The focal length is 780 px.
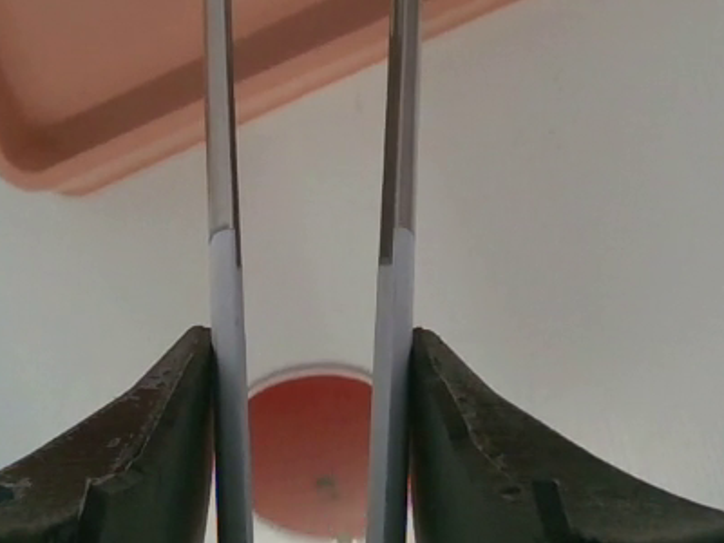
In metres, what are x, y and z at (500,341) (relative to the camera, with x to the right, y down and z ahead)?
(0.055, 0.028, 0.315)

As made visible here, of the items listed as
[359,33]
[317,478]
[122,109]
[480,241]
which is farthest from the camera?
[317,478]

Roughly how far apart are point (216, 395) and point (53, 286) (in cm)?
22.6

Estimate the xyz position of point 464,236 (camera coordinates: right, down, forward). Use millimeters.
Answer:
(39, -14, 307)

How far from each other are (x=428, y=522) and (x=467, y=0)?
0.614 ft

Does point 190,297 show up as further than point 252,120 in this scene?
Yes

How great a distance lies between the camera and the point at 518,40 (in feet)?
0.950

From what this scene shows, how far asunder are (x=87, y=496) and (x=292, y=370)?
0.255 metres

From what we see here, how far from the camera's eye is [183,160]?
30.9cm

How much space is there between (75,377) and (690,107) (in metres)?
0.270

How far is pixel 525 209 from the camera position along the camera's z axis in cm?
30.3

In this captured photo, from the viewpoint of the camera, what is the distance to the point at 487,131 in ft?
0.976

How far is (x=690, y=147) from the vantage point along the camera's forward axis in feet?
0.962

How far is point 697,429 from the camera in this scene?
0.316 meters

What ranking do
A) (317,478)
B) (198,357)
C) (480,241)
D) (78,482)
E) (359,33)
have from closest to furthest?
(78,482) → (198,357) → (359,33) → (480,241) → (317,478)

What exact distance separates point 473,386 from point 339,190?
0.661 ft

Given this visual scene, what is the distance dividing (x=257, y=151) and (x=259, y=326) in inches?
2.83

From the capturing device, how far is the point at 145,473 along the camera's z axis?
8.1 cm

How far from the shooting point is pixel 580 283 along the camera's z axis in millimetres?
307

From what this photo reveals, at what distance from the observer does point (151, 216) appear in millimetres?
315

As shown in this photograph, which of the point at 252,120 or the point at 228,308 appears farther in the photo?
the point at 252,120

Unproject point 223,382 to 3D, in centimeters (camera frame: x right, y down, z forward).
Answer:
(-2.3, 1.9, 13.0)

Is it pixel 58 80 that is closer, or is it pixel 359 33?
pixel 359 33
